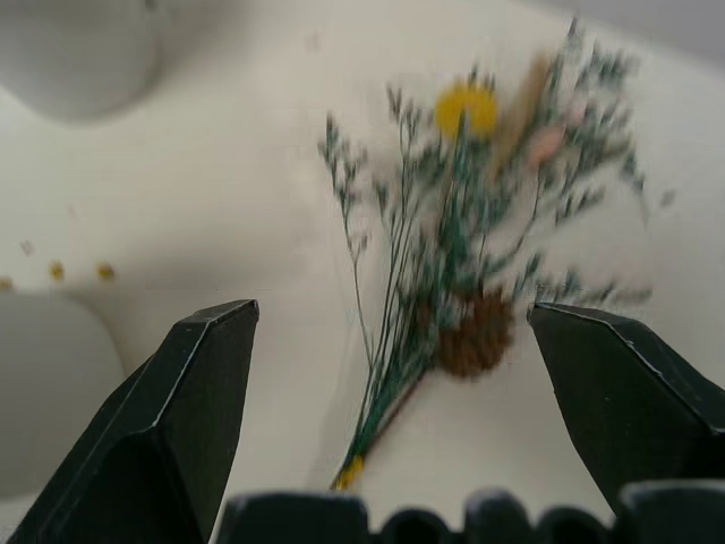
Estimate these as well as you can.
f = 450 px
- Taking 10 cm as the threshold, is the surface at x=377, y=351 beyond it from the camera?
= Yes.
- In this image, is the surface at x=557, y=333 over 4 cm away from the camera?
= Yes.
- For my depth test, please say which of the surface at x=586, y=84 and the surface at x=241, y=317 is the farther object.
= surface at x=586, y=84
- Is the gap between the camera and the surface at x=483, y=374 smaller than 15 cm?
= No.
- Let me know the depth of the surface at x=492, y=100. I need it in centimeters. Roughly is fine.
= 23
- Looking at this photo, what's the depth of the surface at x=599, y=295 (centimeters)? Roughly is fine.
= 21
